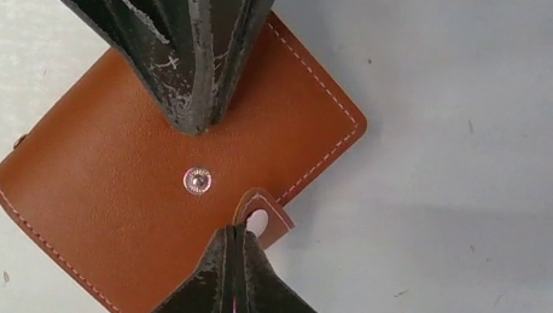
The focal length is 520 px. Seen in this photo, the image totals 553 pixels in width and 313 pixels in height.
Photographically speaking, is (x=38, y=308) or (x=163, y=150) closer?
(x=163, y=150)

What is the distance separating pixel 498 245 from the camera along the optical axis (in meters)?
0.212

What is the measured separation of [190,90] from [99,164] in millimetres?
46

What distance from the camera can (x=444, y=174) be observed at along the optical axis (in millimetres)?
203

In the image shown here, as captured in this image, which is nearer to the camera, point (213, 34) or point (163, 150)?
point (213, 34)

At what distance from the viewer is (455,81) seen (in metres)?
0.197

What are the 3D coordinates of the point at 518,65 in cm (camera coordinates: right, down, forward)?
(8.9, -3.3, 19.9)

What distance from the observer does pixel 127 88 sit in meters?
0.157

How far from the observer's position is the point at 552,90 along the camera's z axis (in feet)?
0.666

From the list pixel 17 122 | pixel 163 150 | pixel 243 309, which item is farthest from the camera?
pixel 17 122

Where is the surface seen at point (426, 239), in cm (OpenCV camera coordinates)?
(5.9, 3.3, 20.7)

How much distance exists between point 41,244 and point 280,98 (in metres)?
0.087

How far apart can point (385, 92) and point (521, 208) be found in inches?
2.87

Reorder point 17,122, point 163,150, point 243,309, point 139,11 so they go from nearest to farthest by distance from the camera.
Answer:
point 243,309
point 139,11
point 163,150
point 17,122

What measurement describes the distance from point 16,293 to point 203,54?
13.6 cm

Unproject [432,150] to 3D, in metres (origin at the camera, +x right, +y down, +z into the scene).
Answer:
(0.058, -0.002, 0.201)

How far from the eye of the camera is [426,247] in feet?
0.683

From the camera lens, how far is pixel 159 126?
0.517 ft

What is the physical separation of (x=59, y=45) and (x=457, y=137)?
148 mm

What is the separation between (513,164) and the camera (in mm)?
207

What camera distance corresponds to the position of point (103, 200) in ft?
0.519

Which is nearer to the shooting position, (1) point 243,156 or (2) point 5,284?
(1) point 243,156

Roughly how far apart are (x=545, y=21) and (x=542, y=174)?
0.189 feet
